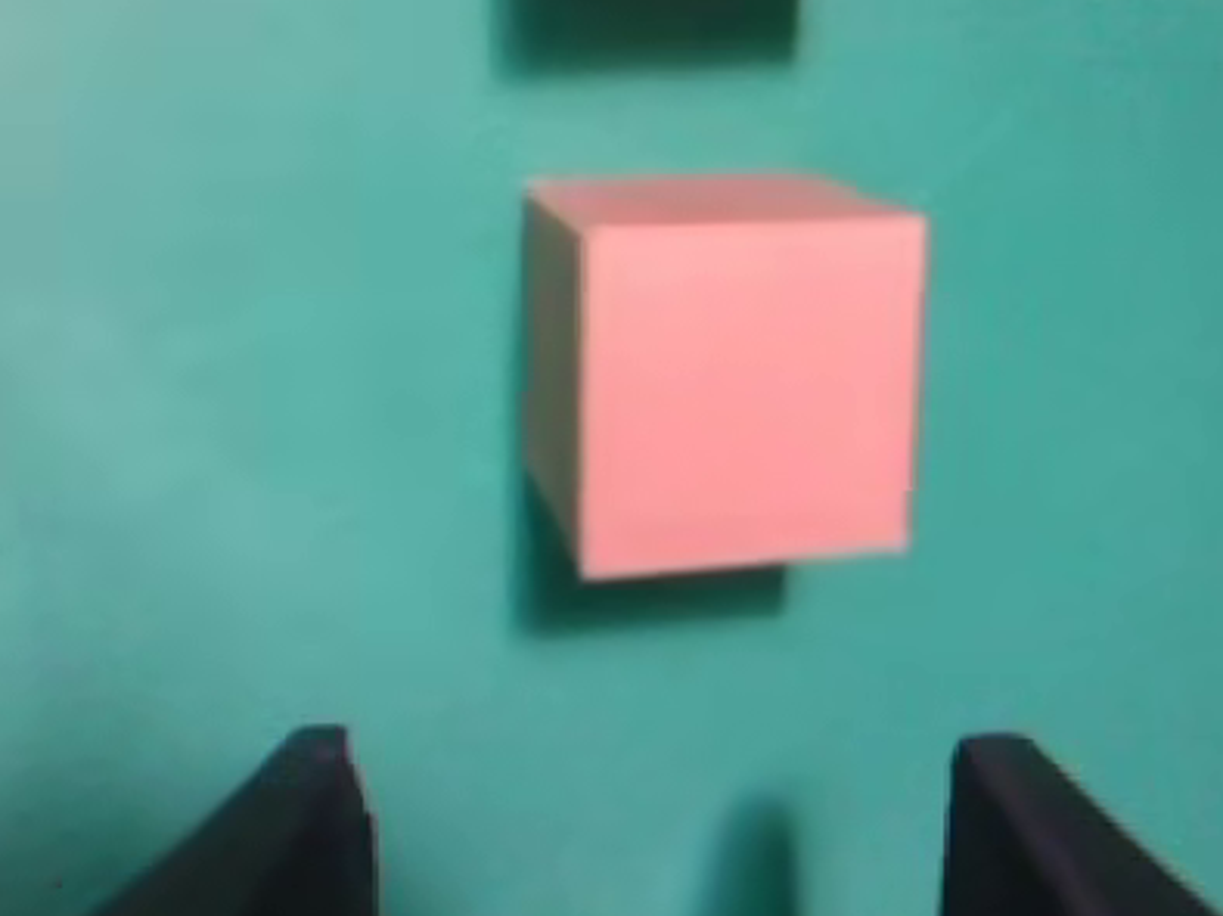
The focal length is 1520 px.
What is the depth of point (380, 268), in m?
0.152
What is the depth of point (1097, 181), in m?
0.169
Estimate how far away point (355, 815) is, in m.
0.110
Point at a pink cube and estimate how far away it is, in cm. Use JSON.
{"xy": [724, 324], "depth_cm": 13.1}
